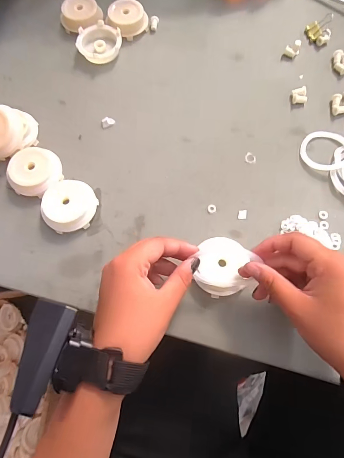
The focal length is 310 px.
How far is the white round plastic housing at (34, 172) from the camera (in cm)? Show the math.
Endpoints: (6, 172), (62, 172)
Real span ≈ 6.3 cm
Span in the image = 62 - 6 = 56 px
Distance from the camera = focal length * real span / span in the image = 310 * 6.3 / 56 = 34.9 cm
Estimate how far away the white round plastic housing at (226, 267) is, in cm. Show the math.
Endpoints: (199, 260), (261, 260)
Real span ≈ 6.1 cm
Span in the image = 261 - 199 = 62 px
Distance from the camera = focal length * real span / span in the image = 310 * 6.1 / 62 = 30.5 cm
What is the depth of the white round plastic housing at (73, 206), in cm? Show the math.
Endpoints: (40, 204), (99, 204)
Real span ≈ 6.3 cm
Span in the image = 99 - 40 = 59 px
Distance from the camera = focal length * real span / span in the image = 310 * 6.3 / 59 = 33.1 cm
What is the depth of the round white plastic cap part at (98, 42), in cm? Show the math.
Endpoints: (75, 42), (121, 42)
Real span ≈ 6.2 cm
Span in the image = 121 - 75 = 46 px
Distance from the camera = focal length * real span / span in the image = 310 * 6.2 / 46 = 41.8 cm
